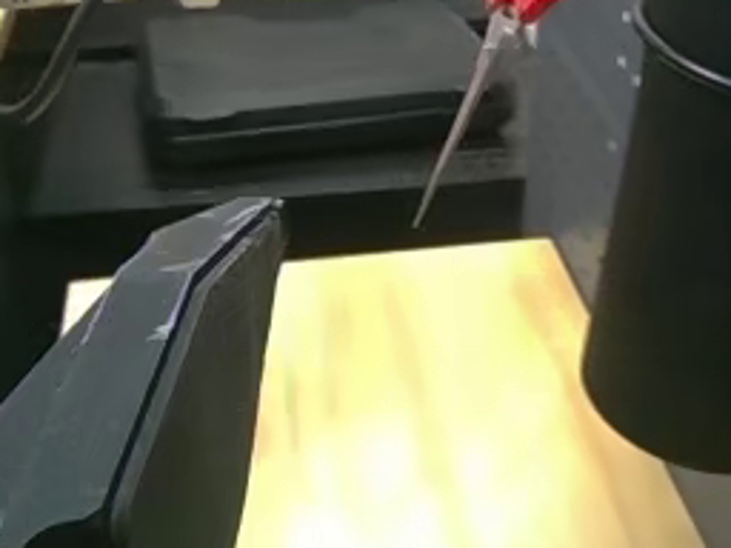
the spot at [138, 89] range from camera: 1.055 metres
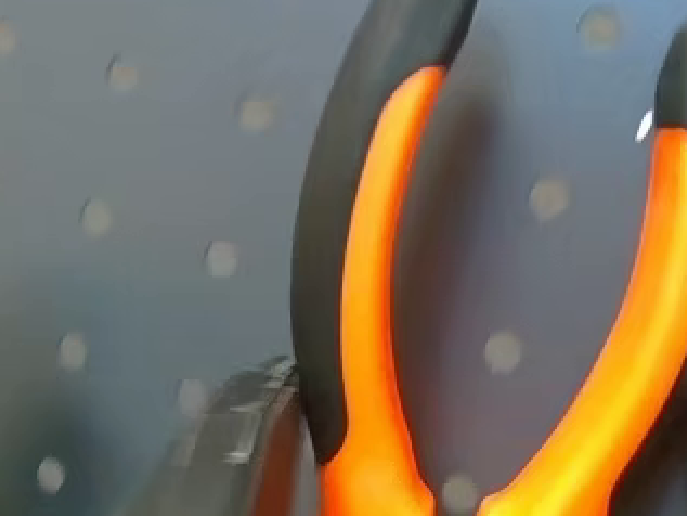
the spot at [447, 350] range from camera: 0.138 metres
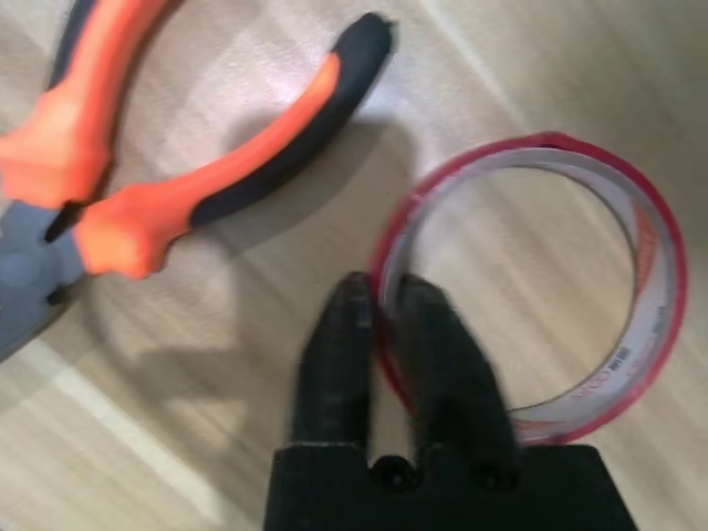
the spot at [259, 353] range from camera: 0.128 metres
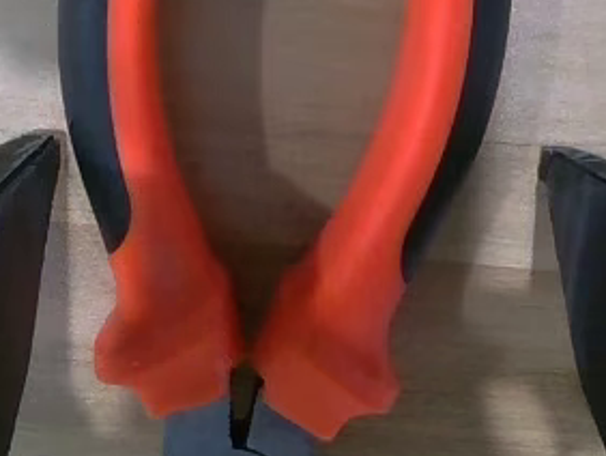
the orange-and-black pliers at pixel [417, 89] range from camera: 0.110 metres
